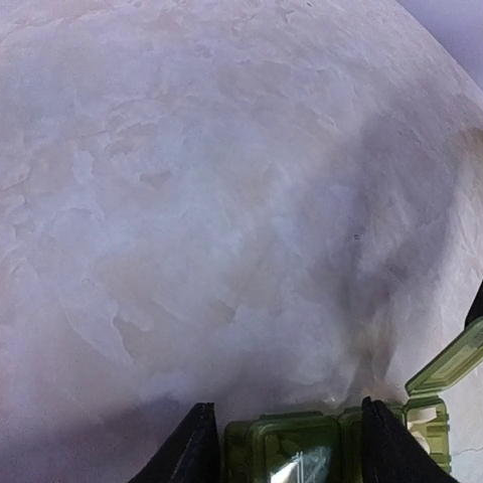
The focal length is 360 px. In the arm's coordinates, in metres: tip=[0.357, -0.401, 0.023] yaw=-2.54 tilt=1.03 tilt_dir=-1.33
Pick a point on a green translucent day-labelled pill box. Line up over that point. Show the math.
Green translucent day-labelled pill box: pixel (299, 447)
Going straight down, the gripper lands at: (288, 417)
Error right in the picture ≈ -0.001 m
Error up in the picture ≈ -0.008 m
Picture right, in the arm's axes = (cos(yaw), sin(yaw)) = (cos(-2.54), sin(-2.54)) = (-0.824, -0.566)
Picture up, in the arm's axes = (-sin(yaw), cos(yaw)) = (0.566, -0.824)
Move = error right * picture right + error up * picture up = -0.001 * (-0.824, -0.566) + (-0.008) * (0.566, -0.824) = (-0.004, 0.007) m
Target = tip + move = (0.357, -0.401) + (-0.004, 0.007) = (0.353, -0.394) m
Length of the move = sqrt((-0.004)^2 + 0.007^2) = 0.008 m
Already lined up (within 0.02 m)? 0.008 < 0.02, so yes
